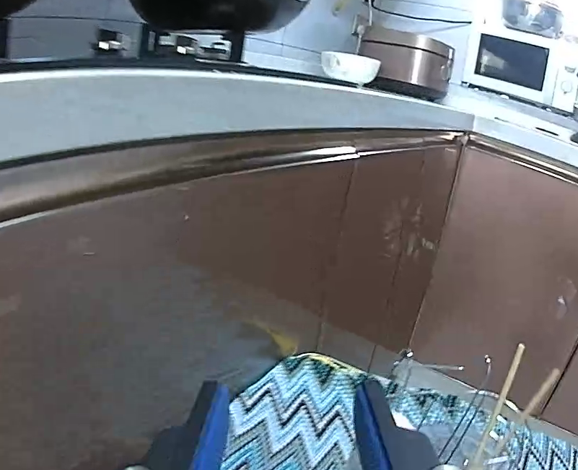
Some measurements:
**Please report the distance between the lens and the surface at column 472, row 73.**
Depth: 1438 mm.

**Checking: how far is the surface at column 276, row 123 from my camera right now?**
It's about 375 mm away.

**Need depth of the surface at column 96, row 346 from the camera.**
Somewhere near 291 mm.

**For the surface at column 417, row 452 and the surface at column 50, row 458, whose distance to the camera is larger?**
The surface at column 50, row 458, by depth.

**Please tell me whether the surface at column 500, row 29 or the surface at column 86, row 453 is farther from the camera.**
The surface at column 500, row 29, it's more distant.

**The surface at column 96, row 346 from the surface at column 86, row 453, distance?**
roughly 104 mm

